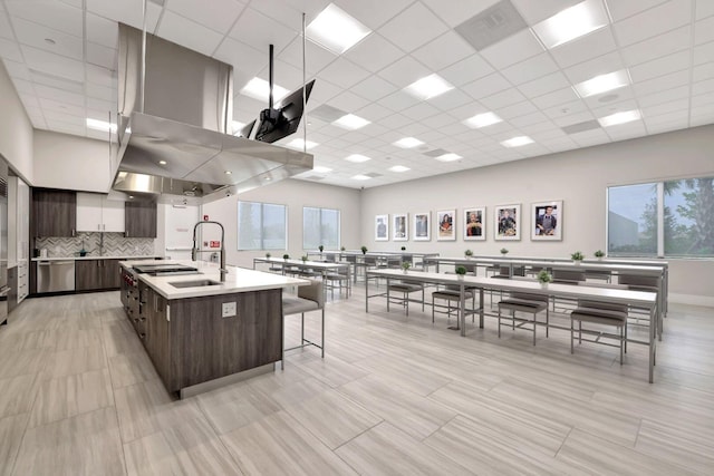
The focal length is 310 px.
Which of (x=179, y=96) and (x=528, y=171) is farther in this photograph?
(x=528, y=171)

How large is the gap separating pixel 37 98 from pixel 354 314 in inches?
241

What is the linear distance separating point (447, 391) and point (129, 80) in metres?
4.25

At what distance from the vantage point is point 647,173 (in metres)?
6.61

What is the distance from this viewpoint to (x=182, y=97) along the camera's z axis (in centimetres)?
333

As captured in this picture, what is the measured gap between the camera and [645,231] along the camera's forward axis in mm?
6812

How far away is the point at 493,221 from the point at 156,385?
892cm

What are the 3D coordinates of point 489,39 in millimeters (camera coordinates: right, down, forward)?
(1491, -2240, 3449)

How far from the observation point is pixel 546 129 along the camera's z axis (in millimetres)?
6254

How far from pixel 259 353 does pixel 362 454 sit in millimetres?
1382

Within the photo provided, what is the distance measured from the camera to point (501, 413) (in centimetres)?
221

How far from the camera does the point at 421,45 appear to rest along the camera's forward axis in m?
3.53

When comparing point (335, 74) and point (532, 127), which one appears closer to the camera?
point (335, 74)

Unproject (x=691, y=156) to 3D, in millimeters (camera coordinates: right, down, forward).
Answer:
(6683, -1629, 6117)

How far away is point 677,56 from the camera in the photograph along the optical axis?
3730 millimetres

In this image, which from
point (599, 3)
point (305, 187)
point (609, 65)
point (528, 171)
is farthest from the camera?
point (305, 187)

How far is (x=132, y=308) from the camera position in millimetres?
4176

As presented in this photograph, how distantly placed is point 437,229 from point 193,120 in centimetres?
857

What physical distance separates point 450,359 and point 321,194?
31.1 feet

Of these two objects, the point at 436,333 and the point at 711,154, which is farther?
the point at 711,154

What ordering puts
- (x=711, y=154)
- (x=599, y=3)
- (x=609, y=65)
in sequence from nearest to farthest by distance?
(x=599, y=3) < (x=609, y=65) < (x=711, y=154)

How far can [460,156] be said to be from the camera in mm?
8203

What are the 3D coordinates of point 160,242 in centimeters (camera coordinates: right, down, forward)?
(-499, 11, 775)
